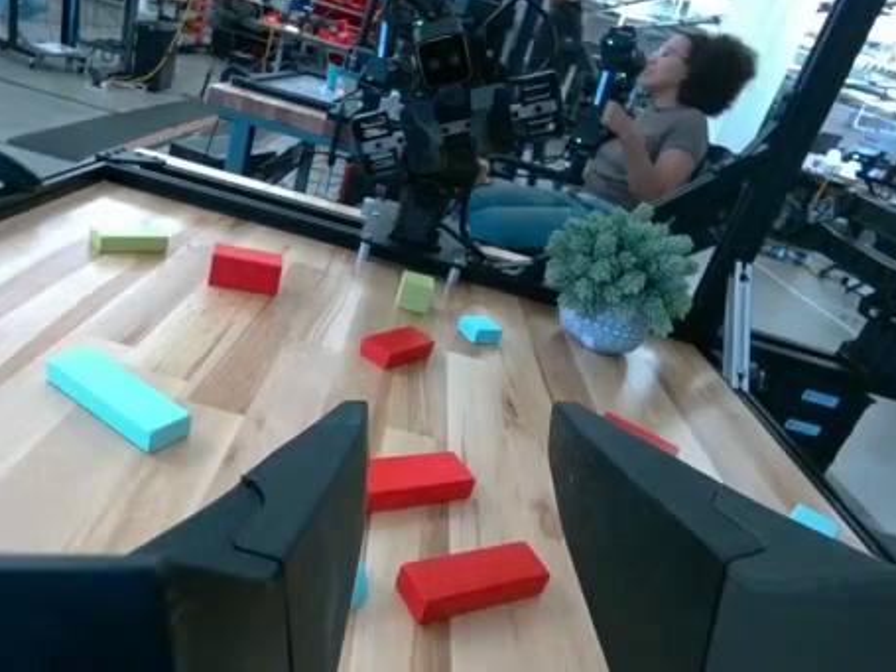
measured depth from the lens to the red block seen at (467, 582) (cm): 30.1
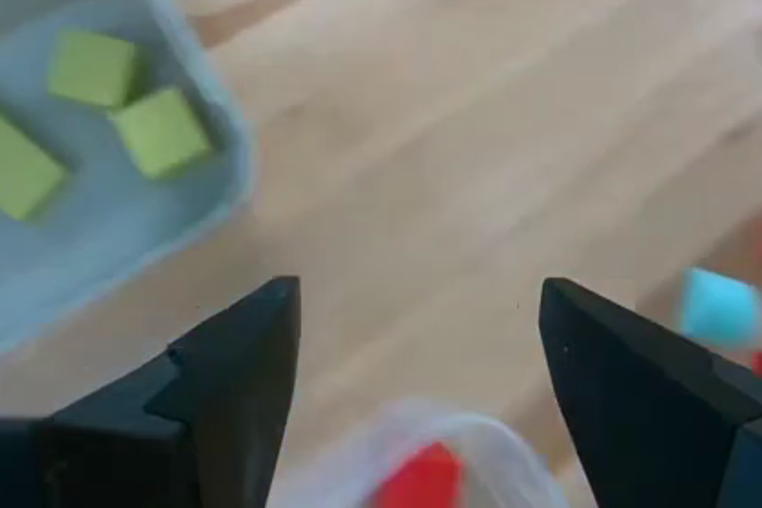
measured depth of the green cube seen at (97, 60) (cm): 24.3
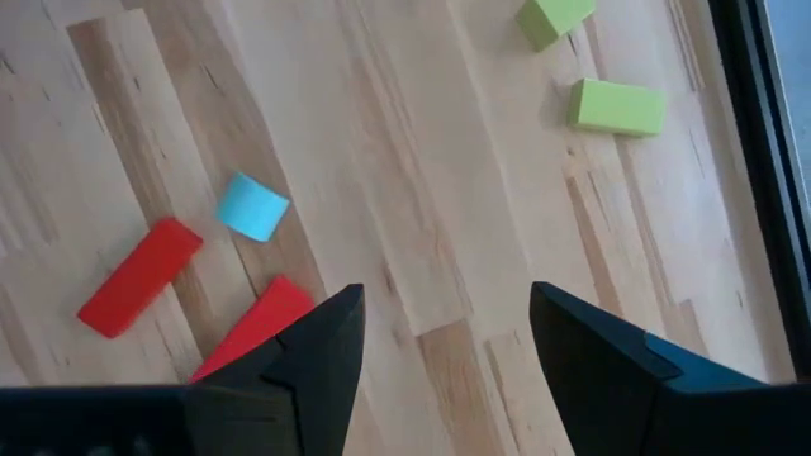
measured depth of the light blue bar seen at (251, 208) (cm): 24.3
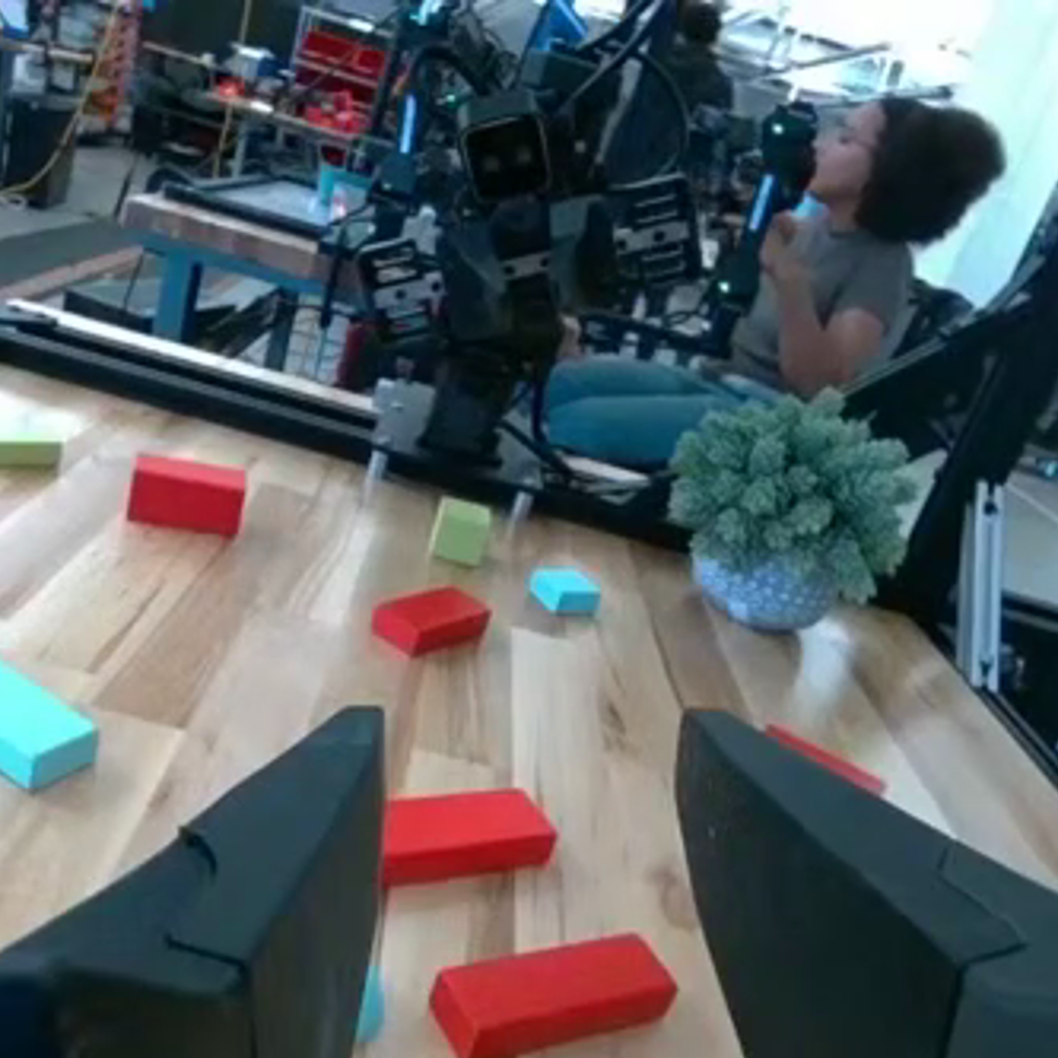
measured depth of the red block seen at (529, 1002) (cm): 29.8
